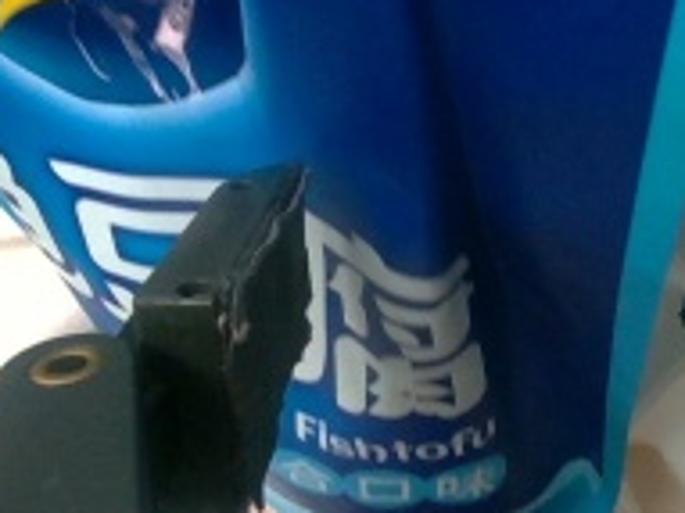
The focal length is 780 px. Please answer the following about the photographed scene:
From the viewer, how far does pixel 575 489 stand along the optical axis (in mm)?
158

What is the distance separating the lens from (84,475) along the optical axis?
5.8 cm

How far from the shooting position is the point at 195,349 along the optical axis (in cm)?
7.3

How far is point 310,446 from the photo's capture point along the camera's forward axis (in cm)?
14.4

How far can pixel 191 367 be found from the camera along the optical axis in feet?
0.24

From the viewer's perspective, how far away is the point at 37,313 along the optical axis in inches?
9.74
